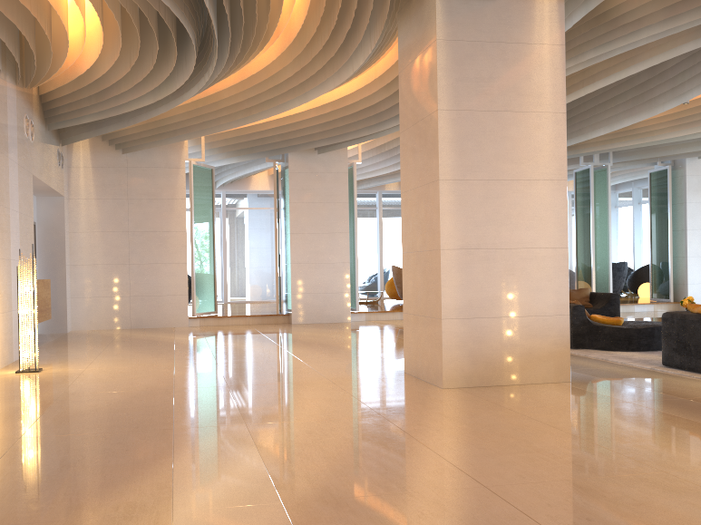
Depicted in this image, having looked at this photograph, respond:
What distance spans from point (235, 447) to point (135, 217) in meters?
12.0

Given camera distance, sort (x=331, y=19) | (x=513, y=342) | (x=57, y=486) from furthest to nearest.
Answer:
(x=331, y=19)
(x=513, y=342)
(x=57, y=486)

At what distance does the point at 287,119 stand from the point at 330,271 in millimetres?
3411

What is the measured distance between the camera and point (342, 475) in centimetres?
420

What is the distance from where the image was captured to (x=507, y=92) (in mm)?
7360

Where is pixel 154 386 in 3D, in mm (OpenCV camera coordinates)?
(-1880, 1193, 7692)

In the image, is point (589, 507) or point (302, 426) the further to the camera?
point (302, 426)

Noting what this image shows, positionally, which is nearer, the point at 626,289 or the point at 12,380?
the point at 12,380

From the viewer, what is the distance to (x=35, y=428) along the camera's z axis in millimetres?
5680

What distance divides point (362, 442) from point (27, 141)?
863cm

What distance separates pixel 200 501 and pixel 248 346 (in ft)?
26.1

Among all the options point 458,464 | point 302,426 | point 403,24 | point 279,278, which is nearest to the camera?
point 458,464

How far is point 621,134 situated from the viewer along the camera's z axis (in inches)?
638

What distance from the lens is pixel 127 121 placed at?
43.2ft

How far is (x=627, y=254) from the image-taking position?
2580 cm

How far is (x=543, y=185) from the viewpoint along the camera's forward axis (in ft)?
24.4

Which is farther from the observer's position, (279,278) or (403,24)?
(279,278)

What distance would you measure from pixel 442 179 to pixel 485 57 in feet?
3.90

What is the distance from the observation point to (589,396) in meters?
6.60

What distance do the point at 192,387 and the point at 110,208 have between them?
9.43m

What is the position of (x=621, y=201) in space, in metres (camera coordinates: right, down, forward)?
(8.80, -1.97, 26.15)

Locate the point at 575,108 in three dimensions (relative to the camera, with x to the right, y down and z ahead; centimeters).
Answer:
(409, -280, 1469)

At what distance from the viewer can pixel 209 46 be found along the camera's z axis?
375 inches
